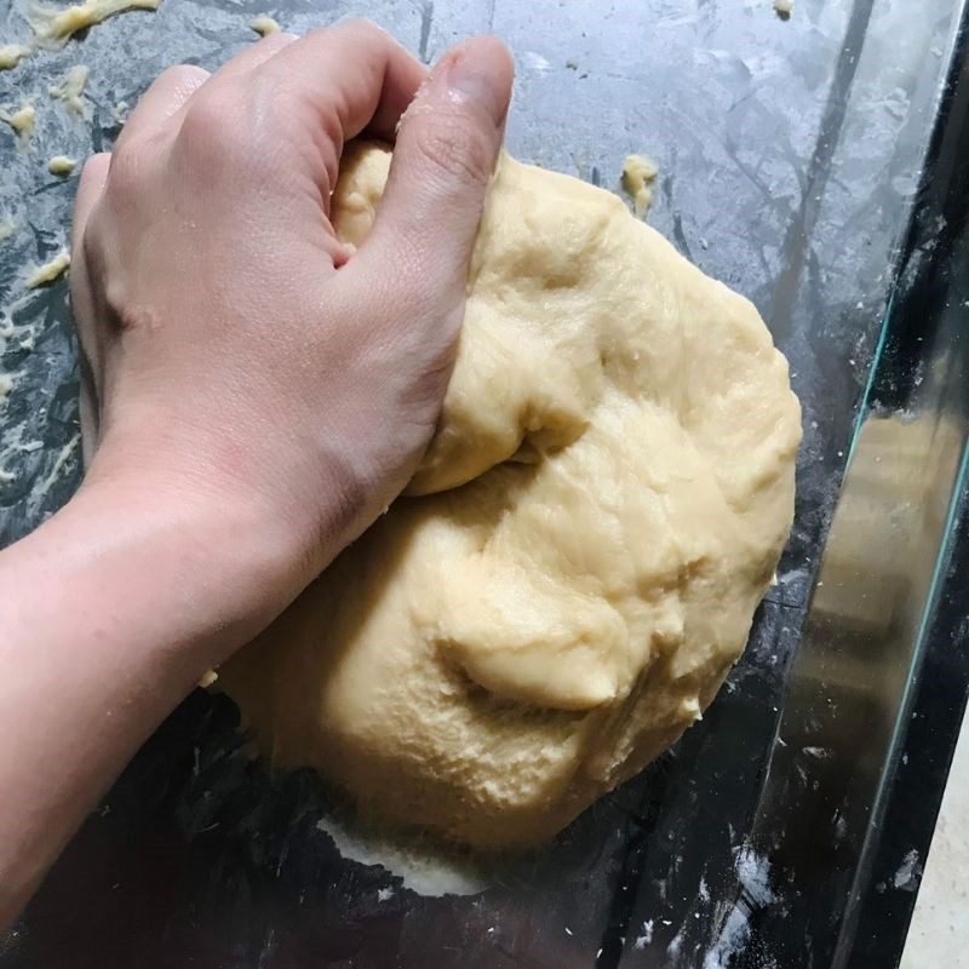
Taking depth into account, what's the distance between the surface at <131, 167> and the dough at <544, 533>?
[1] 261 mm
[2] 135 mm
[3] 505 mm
2

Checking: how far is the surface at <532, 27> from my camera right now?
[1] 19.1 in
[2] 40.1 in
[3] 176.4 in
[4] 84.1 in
1

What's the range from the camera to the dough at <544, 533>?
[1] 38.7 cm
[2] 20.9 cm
1

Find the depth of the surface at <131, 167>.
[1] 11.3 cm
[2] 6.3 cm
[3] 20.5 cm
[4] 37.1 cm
4

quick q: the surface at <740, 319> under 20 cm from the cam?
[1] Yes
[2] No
2

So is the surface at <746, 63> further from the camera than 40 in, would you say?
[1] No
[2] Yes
1

